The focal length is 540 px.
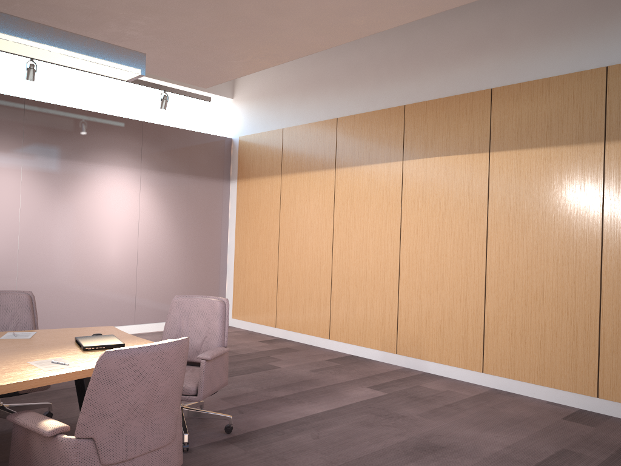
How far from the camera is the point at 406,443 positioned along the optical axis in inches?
150

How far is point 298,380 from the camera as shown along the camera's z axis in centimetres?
541

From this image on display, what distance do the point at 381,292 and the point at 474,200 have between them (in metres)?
1.60

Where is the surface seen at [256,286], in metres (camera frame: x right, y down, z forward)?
(-0.82, 0.81, 8.17)

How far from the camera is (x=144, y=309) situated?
777 centimetres

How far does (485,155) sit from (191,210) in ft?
15.0

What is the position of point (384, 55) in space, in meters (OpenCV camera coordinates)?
(0.90, -2.16, 6.56)

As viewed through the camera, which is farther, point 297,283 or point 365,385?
point 297,283

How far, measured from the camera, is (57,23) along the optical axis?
435 centimetres

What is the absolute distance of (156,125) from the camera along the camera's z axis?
7.86 metres

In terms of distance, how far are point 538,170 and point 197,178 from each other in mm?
5078

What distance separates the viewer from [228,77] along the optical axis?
5.67 meters

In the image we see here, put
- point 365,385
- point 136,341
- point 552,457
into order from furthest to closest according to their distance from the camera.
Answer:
1. point 365,385
2. point 552,457
3. point 136,341

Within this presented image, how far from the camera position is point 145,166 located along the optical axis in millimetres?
7753

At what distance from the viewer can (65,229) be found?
698 centimetres

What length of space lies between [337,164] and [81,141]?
11.1 ft

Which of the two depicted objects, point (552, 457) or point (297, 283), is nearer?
point (552, 457)

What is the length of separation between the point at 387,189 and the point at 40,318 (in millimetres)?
4637

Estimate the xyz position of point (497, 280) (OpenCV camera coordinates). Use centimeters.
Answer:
(188, 47, 540)

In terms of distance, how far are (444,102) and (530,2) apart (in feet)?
4.10

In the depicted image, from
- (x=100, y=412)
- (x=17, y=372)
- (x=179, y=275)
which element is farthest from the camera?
(x=179, y=275)

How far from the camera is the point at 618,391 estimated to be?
4577 millimetres

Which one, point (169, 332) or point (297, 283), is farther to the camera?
point (297, 283)
